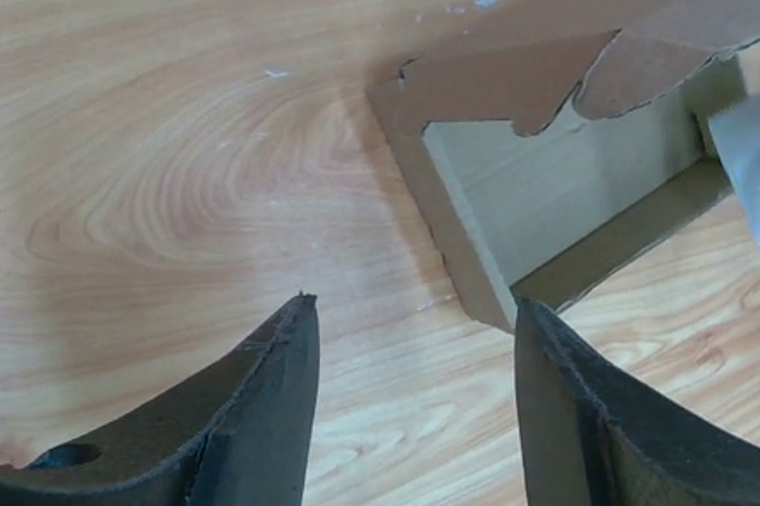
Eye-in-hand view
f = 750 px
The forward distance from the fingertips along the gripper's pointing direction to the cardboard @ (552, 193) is 0.096 meters.
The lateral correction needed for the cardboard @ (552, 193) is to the right.
